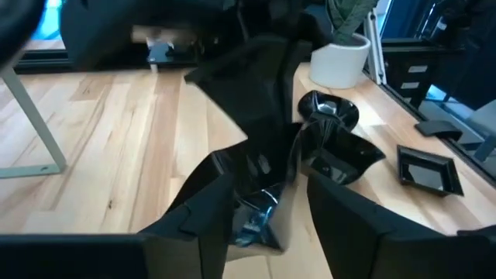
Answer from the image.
Which horizontal direction does the glossy black dish at x=321, y=105 take toward the square plate at x=428, y=173 in this image, right or left?

Right

Which vertical direction in the frame gets the glossy black dish at x=321, y=105 over to the square plate at x=428, y=173?

Down

Quick check: if the gripper pushes 10 cm straight ahead, do the fingertips go beyond the glossy black dish at x=321, y=105? Write 1 for yes and 0 for no.

0

